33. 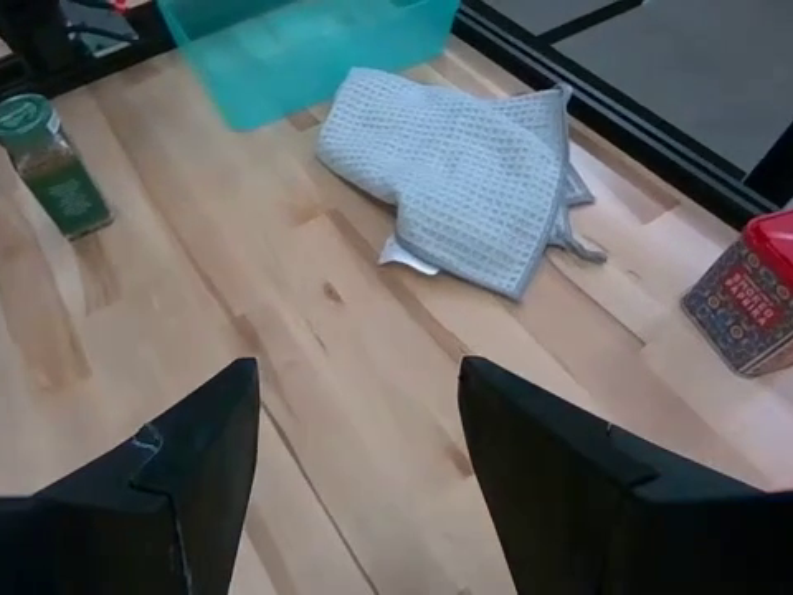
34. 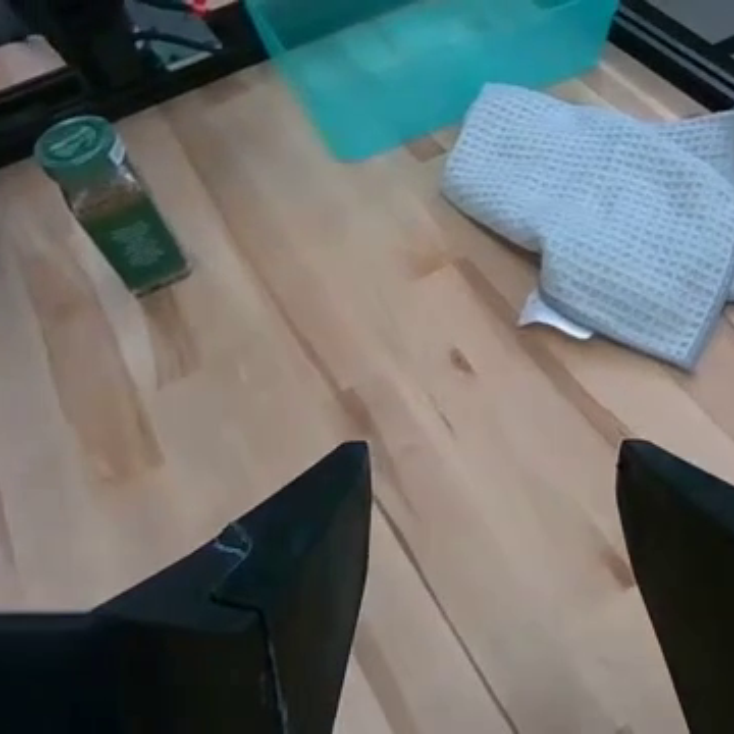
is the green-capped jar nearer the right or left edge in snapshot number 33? left
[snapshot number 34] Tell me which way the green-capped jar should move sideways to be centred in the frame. right
